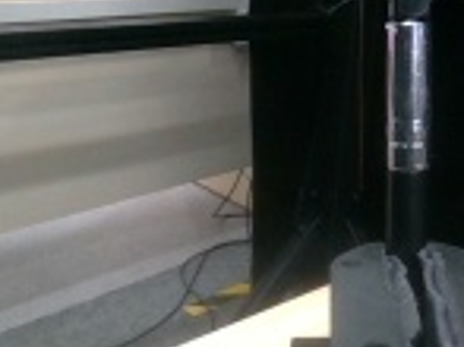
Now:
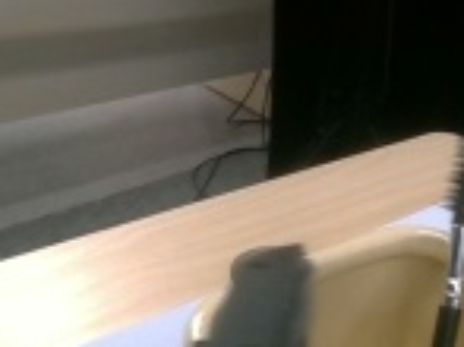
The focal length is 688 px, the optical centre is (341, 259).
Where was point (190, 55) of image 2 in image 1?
[176, 160]
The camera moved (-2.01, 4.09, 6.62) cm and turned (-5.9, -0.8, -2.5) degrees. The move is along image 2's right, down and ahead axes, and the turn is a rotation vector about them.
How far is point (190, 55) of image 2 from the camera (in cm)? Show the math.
Same point in image 1: (176, 160)
Lens distortion: small
Corrected for the turn = (176, 160) rotated by (5.9, 0.8, 2.5) degrees = (189, 80)
Parallax in y = 80 - 55 = 25 px
Pixels from centre = 80 - 259 = -179 px
Depth = (focal length * move down - pixels from centre * move ahead) / parallax = (688 * 4.09 - (-179) * 6.62) / 25 = (2813.92 - (-1184.98)) / 25 = 3998.9 / 25 = 160.0 cm
